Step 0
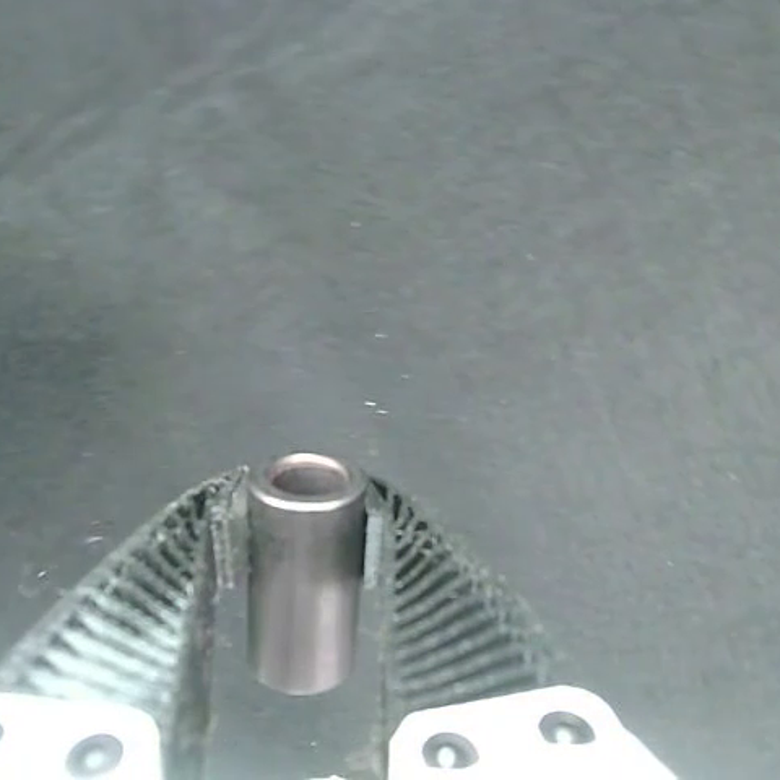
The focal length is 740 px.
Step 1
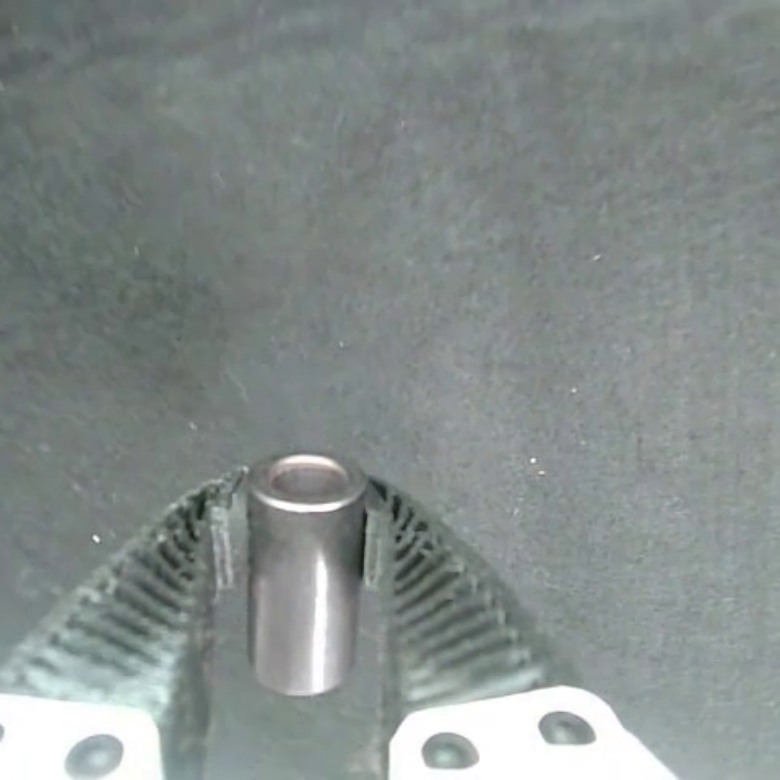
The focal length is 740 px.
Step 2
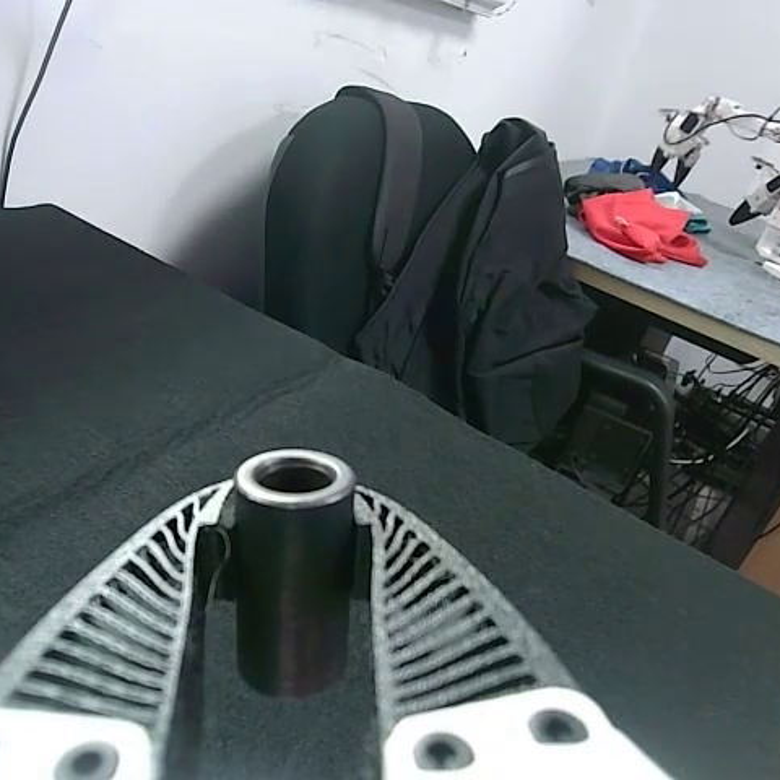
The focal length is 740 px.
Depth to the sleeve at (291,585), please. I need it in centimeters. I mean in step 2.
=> approx. 11.7 cm
